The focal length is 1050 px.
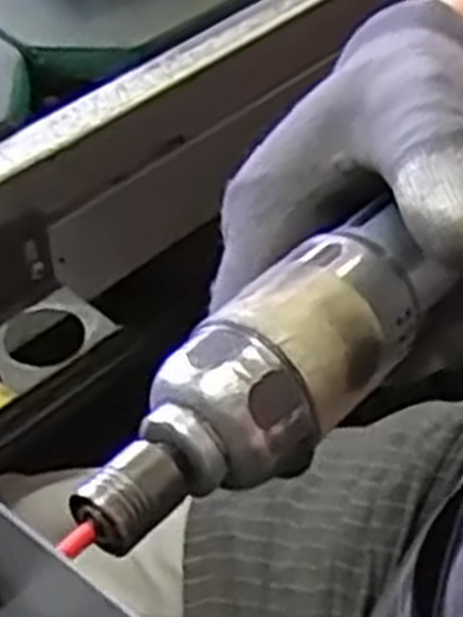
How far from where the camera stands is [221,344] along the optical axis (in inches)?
9.84

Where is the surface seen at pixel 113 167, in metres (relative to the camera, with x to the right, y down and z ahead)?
(-0.060, -0.071, 0.549)

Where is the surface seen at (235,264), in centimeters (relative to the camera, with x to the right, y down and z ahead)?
(0.1, -1.2, 30.0)

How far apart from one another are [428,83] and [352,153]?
2.7cm

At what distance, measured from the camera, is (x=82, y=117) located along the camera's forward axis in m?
0.53

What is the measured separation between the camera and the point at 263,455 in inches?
9.72

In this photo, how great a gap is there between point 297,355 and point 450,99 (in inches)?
3.16

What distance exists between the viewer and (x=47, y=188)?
52.0 cm

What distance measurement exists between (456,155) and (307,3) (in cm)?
36.5

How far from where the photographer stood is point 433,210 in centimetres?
25.4

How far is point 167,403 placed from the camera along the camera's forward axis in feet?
0.81

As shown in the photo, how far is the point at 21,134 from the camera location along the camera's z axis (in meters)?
0.51

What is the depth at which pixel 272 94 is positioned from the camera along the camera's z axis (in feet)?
2.01

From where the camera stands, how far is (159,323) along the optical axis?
0.64 m

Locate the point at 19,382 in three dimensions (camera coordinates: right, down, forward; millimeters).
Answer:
(-100, 36, 500)

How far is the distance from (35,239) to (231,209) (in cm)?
24.3

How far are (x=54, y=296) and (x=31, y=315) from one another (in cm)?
1.6
